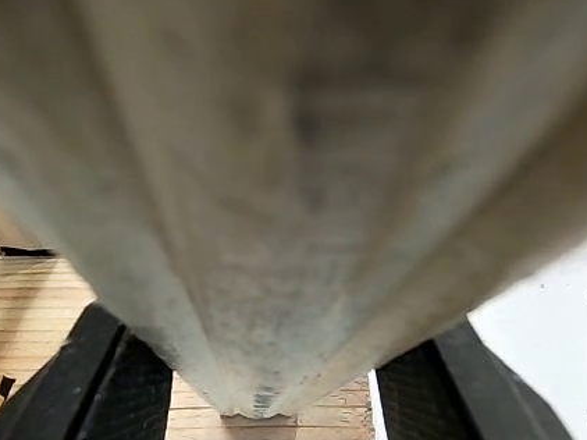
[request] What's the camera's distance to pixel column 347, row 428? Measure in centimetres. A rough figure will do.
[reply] Approximately 15 centimetres.
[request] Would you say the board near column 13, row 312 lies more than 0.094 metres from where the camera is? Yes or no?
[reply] Yes.
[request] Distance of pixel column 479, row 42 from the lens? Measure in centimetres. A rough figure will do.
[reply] Approximately 4 centimetres.
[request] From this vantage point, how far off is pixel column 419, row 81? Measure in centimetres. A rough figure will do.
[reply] Approximately 4 centimetres.
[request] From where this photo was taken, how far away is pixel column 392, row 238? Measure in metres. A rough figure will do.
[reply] Approximately 0.05 metres.
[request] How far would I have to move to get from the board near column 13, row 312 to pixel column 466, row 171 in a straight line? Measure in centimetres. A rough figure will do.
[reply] Approximately 21 centimetres.
